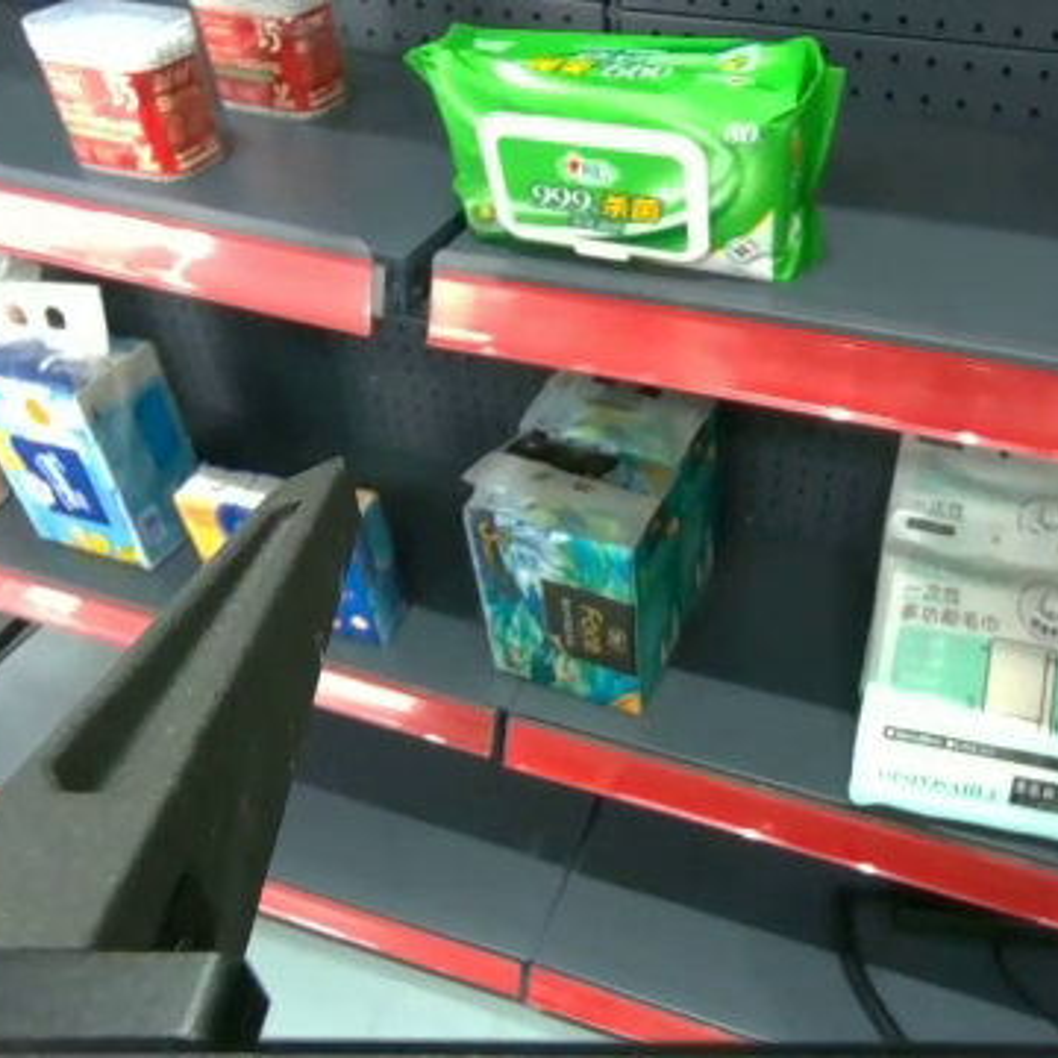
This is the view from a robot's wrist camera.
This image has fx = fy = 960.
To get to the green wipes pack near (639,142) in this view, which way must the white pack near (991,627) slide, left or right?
left

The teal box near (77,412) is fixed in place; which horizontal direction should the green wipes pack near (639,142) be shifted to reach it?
left

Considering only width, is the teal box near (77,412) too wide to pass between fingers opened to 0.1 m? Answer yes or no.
yes

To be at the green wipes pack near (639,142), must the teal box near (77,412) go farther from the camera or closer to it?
closer

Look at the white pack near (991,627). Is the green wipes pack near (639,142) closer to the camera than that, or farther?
closer

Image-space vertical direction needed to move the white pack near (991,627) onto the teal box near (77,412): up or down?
up

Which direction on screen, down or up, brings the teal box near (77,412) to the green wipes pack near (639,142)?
up

